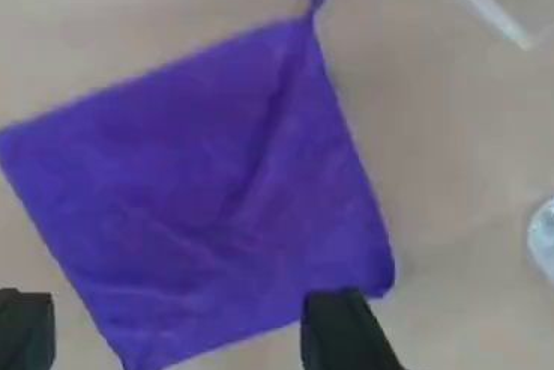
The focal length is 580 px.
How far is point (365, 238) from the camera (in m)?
0.52
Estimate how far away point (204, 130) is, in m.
0.49
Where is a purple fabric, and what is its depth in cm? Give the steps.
Position in the image: (195, 194)
Edges: (66, 274), (348, 132)
Apparent size = √((348 − 66)² + (274 − 132)²) = 316 px
Real size ≈ 28.7 cm
Distance from the camera = focal length × real size ÷ apparent size = 580 × 28.7 ÷ 316 = 52.7 cm
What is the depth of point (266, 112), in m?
0.48
